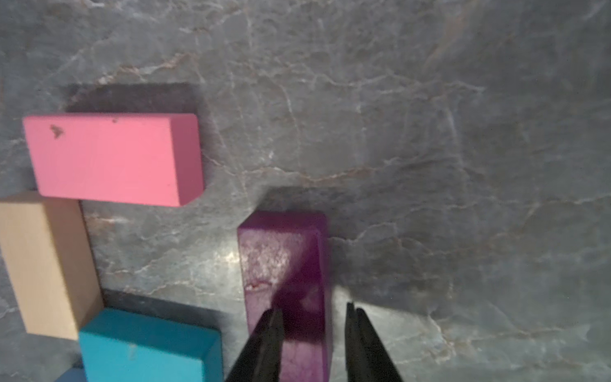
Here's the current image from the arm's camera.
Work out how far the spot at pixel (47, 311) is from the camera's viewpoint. 12.4 centimeters
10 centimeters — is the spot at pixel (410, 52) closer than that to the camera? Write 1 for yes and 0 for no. 1
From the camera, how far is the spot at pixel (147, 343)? 12.0 centimeters
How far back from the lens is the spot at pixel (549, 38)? 7.2 centimeters
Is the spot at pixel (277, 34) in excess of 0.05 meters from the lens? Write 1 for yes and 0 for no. 1
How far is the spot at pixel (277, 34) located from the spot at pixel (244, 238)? 6.3 centimeters
